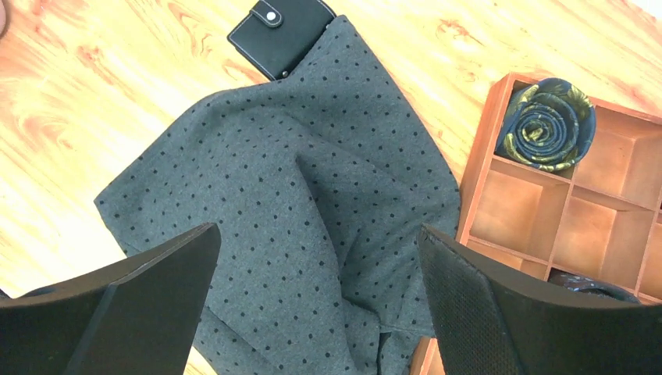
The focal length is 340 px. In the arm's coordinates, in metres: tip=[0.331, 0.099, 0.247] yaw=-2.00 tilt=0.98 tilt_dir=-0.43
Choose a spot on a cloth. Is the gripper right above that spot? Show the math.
Cloth: pixel (289, 203)
Going straight down, the gripper lands at: (322, 227)
Gap right in the image ≈ -0.029 m
Gap up in the image ≈ 0.021 m
Image right, in the arm's axes = (cos(yaw), sin(yaw)) = (cos(-2.00), sin(-2.00)) = (-0.416, -0.909)
Image up, in the arm's axes = (-sin(yaw), cos(yaw)) = (0.909, -0.416)
Move = gap right · image right + gap up · image up = -0.029 · (-0.416, -0.909) + 0.021 · (0.909, -0.416) = (0.031, 0.018) m
New position = tip + move = (0.331, 0.099) + (0.031, 0.018) = (0.362, 0.117) m
Distance to move = √(0.031² + 0.018²) = 0.036 m
Lined up (within 0.02 m)? 0.036 ≥ 0.02, so no
